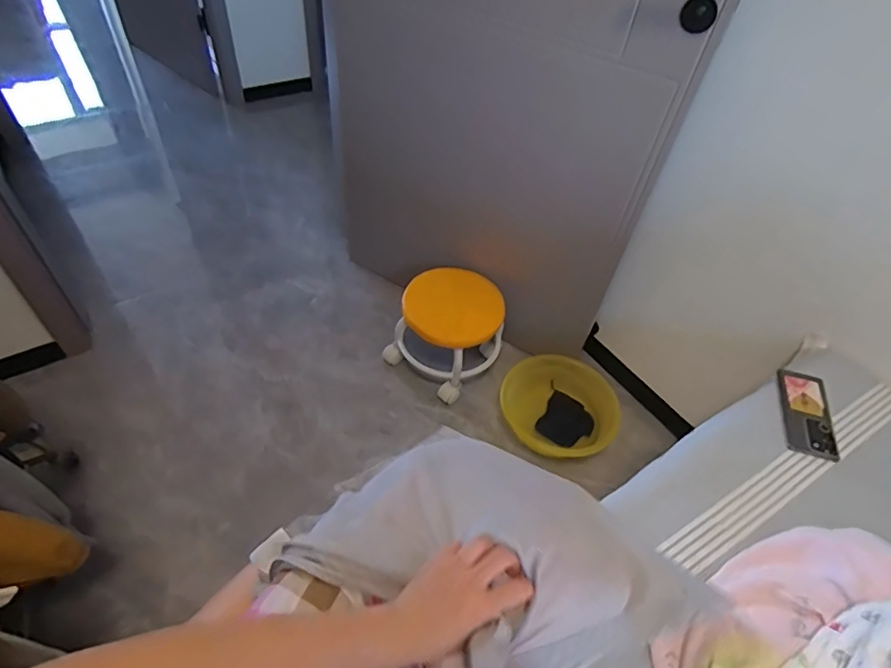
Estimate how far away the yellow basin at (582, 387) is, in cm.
130.8
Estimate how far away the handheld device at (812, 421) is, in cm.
83.3
